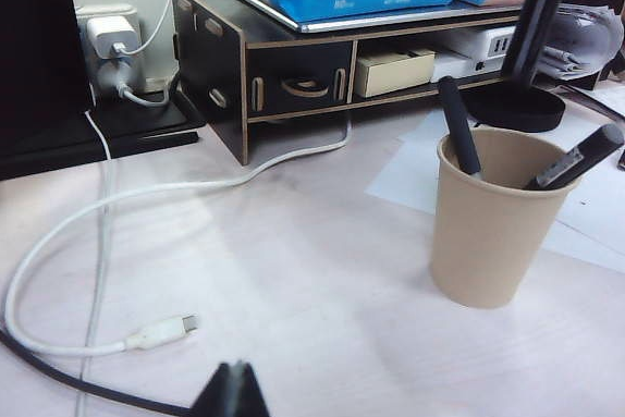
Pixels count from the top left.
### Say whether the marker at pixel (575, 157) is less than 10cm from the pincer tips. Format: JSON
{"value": false}

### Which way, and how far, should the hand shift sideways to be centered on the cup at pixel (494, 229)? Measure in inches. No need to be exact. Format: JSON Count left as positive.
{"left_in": -5}

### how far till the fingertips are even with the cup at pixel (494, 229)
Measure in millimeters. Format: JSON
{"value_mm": 159}

